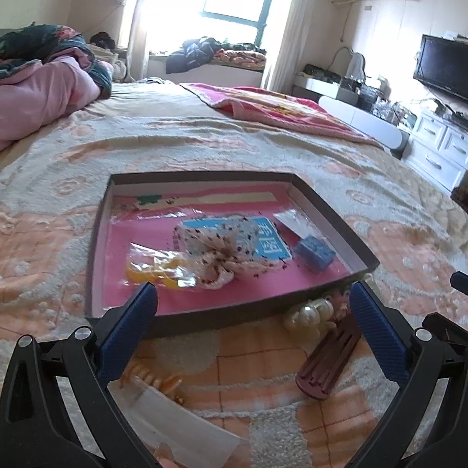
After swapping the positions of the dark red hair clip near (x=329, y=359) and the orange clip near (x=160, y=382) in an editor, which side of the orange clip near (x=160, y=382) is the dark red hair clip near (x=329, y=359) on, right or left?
left

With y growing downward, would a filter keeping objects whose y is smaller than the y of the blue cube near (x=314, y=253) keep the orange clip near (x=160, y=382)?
no

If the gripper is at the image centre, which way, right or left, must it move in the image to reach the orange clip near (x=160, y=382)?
left

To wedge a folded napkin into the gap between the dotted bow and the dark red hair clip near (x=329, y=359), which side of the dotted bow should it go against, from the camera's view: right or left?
right

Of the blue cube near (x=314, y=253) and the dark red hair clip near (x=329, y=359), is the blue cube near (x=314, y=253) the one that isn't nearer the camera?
yes

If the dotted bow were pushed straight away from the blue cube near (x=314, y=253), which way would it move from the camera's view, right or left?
left

